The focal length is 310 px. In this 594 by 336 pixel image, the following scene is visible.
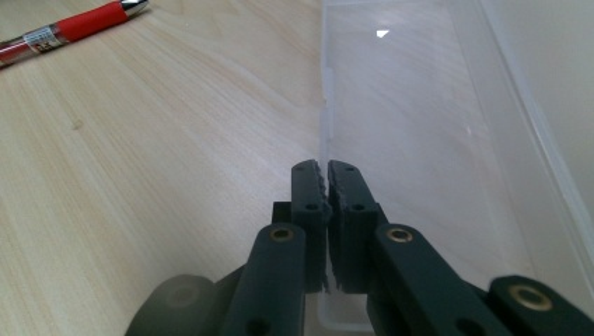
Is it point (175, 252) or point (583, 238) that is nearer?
point (583, 238)

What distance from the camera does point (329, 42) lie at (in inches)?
6.36

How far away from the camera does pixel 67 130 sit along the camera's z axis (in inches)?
5.88

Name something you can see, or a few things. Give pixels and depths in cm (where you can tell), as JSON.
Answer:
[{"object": "pen", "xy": [66, 32], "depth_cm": 18.0}, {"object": "clear plastic case", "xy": [420, 132]}]

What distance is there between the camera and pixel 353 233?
75 millimetres

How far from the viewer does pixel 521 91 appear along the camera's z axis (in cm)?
12.1

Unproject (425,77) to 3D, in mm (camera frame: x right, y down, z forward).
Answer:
(61, -43, 143)

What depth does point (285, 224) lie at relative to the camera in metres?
0.073

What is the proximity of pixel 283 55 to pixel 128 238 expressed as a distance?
11.4 cm

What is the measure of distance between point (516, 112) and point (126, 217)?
157 millimetres

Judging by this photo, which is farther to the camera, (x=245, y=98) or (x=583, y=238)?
(x=245, y=98)

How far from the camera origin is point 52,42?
180 millimetres

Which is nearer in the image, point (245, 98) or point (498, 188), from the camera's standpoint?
point (498, 188)

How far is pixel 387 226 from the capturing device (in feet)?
0.243

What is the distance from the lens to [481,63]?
0.453 feet

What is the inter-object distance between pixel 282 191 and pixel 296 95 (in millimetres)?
50

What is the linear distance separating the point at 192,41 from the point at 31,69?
97mm

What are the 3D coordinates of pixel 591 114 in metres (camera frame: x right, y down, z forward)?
(0.112, -0.021, 0.115)
